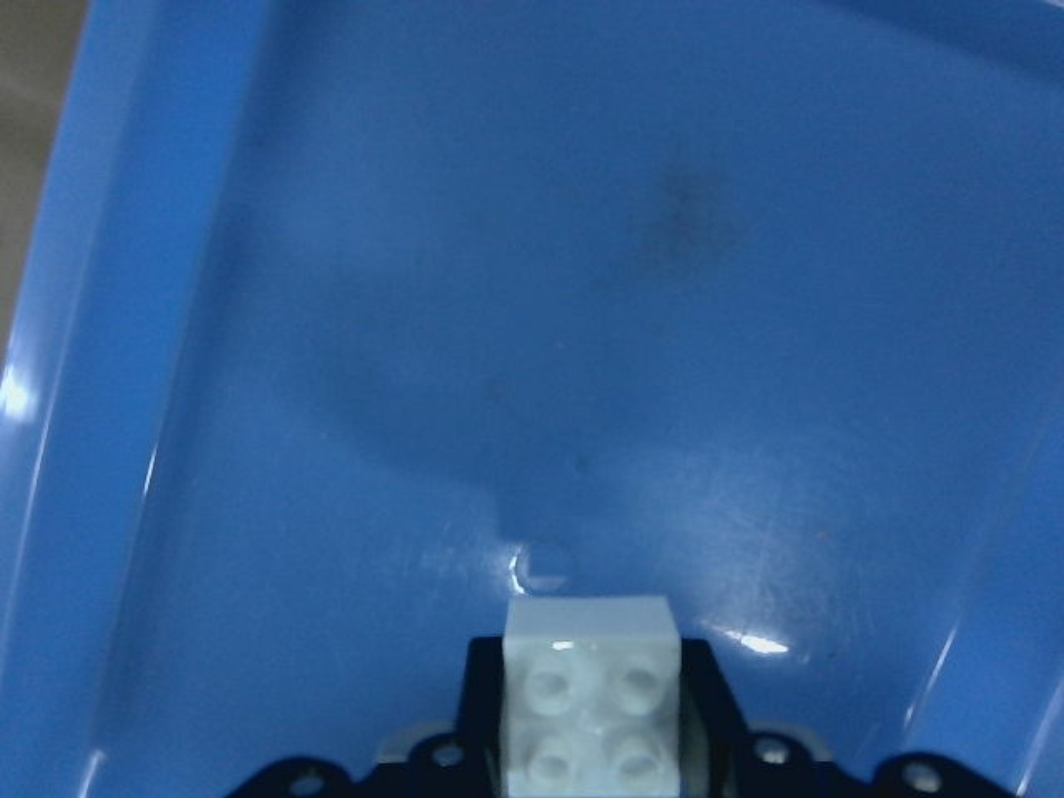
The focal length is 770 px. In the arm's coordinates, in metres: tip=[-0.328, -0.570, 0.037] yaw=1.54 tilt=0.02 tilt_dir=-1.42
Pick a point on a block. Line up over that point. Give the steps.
Block: pixel (589, 730)
Going straight down, the gripper lands at: (588, 597)
Gap right in the image: about -0.002 m
Gap up in the image: about 0.005 m, ignoring height (the point only appears below the landing spot because of the viewpoint)
Image right, in the arm's axes = (cos(yaw), sin(yaw)) = (cos(1.54), sin(1.54)) = (0.031, 1.000)
Image up, in the arm's axes = (-sin(yaw), cos(yaw)) = (-1.000, 0.031)
Move = gap right * image right + gap up * image up = -0.002 * (0.031, 1.000) + 0.005 * (-1.000, 0.031) = (-0.005, -0.002) m
Goal = tip + move = (-0.328, -0.570) + (-0.005, -0.002) = (-0.333, -0.572) m
Length of the move = sqrt((-0.005)^2 + (-0.002)^2) = 0.005 m
Lined up already (within 0.02 m)? 0.005 < 0.02, so yes
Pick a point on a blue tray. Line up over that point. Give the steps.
Blue tray: pixel (429, 311)
Going straight down, the gripper lands at: (588, 597)
Gap right in the image: about -0.039 m
Gap up in the image: about 0.077 m
Image right, in the arm's axes = (cos(yaw), sin(yaw)) = (cos(1.54), sin(1.54)) = (0.031, 1.000)
Image up, in the arm's axes = (-sin(yaw), cos(yaw)) = (-1.000, 0.031)
Move = gap right * image right + gap up * image up = -0.039 * (0.031, 1.000) + 0.077 * (-1.000, 0.031) = (-0.078, -0.037) m
Goal = tip + move = (-0.328, -0.570) + (-0.078, -0.037) = (-0.406, -0.607) m
Length of the move = sqrt((-0.078)^2 + (-0.037)^2) = 0.086 m
Lined up already (within 0.02 m)? 0.086 >= 0.02, so no
